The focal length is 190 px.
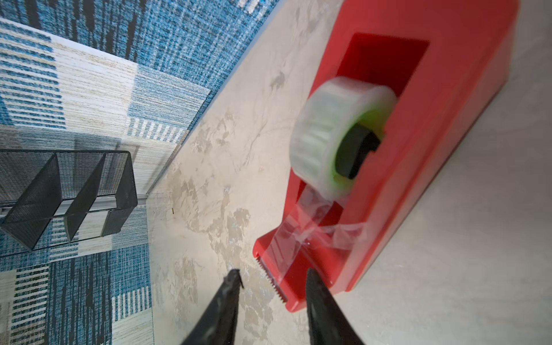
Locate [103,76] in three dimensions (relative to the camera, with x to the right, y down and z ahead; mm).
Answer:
(-251, -131, 286)

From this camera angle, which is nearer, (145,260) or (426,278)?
(426,278)

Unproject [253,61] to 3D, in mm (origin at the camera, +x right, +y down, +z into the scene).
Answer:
(-24, -129, 245)

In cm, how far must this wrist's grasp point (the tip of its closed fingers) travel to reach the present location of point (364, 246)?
5.2

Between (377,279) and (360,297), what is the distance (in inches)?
0.82

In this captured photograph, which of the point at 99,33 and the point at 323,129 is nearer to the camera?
the point at 323,129

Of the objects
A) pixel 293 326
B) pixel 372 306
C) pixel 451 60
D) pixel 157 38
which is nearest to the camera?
pixel 451 60

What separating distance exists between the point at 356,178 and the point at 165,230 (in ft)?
1.904

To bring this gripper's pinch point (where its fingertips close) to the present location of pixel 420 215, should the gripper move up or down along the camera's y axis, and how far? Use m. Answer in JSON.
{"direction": "up", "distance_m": 0.025}

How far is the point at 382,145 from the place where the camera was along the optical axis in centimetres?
7.6

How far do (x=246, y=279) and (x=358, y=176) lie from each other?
22.5 cm

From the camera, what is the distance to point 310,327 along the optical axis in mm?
88

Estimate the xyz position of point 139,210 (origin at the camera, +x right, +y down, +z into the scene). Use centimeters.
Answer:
(-53.7, 14.9, 78.4)

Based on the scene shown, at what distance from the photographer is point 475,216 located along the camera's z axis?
10.2 centimetres

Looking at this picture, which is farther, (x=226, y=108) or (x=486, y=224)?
(x=226, y=108)

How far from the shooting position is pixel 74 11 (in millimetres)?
210

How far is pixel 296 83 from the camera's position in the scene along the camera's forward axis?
0.192m

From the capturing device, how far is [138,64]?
28.1 centimetres

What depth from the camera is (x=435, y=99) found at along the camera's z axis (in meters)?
0.064

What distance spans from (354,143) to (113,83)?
37.6 centimetres

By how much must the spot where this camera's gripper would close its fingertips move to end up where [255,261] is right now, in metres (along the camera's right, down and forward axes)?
(-0.022, 0.053, 0.144)

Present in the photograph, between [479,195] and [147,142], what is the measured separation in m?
0.545

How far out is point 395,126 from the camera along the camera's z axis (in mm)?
72

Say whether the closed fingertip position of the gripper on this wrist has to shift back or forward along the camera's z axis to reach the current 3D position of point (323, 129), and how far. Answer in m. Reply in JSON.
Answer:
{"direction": "back", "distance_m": 0.018}

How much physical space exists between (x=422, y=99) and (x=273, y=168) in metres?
0.160

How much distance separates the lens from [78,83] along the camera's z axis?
28.9cm

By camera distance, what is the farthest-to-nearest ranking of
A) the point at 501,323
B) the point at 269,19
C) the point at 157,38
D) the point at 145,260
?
the point at 145,260 → the point at 157,38 → the point at 269,19 → the point at 501,323
